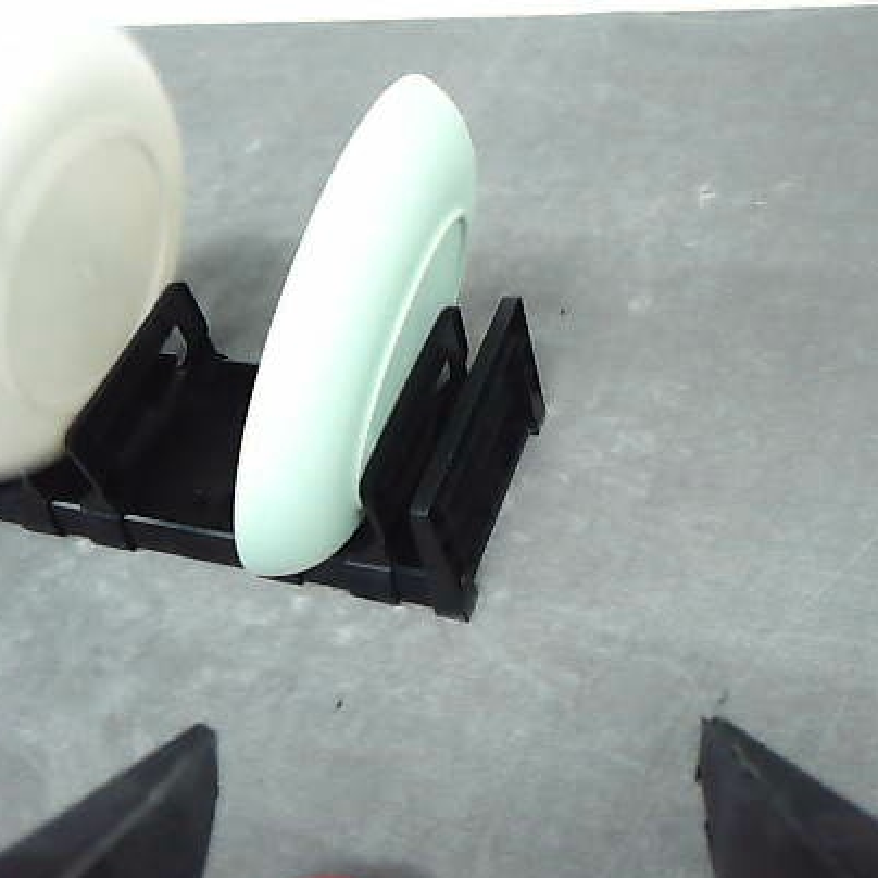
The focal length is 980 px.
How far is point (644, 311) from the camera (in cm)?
51.1
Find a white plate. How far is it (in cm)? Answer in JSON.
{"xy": [381, 255], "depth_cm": 30.7}
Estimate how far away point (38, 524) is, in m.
0.50
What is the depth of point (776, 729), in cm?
37.0
